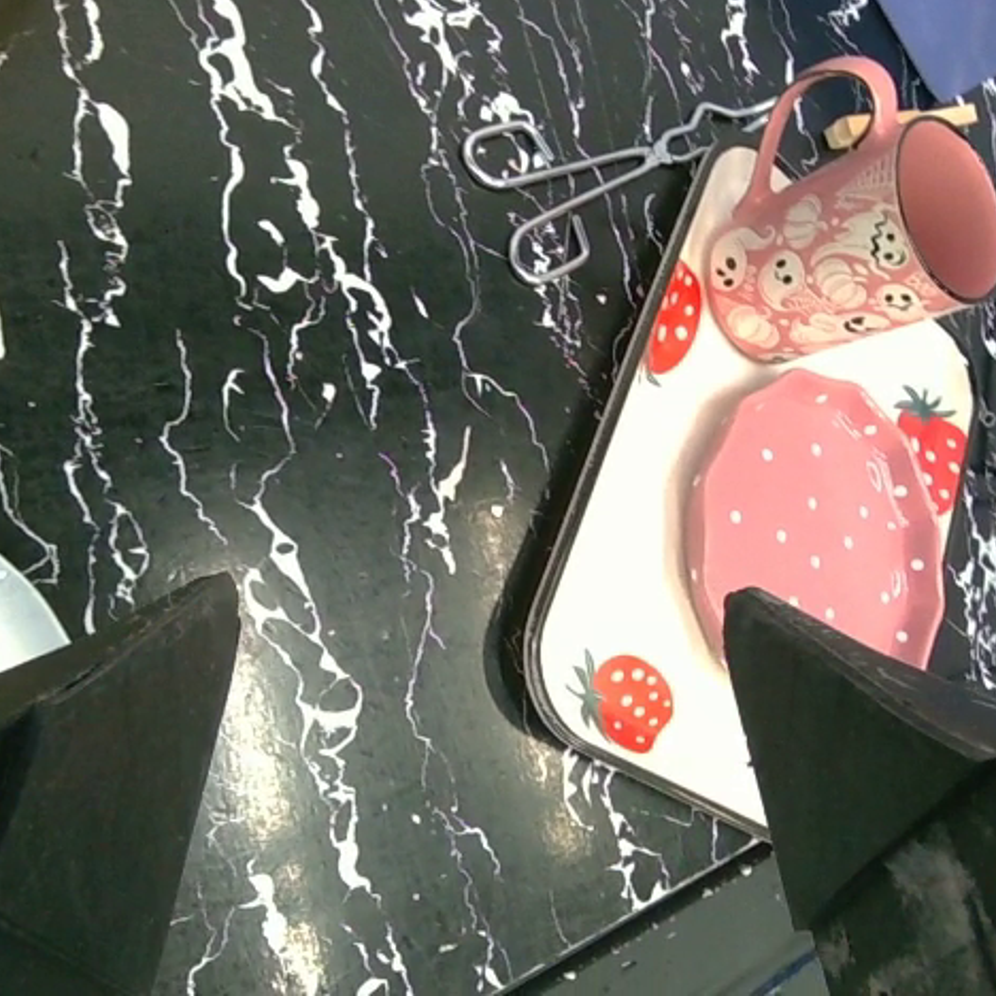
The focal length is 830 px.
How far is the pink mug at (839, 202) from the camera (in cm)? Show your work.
Actual span ~ 12.3 cm
Edges: (803, 74), (876, 330)
Span in the image = sqrt((876 - 803)**2 + (330 - 74)**2) = 266 px
Depth = focal length * actual span / span in the image = 830 * 12.3 / 266 = 38.4 cm
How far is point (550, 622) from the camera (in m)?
0.361
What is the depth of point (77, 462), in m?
0.287
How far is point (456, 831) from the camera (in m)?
0.343
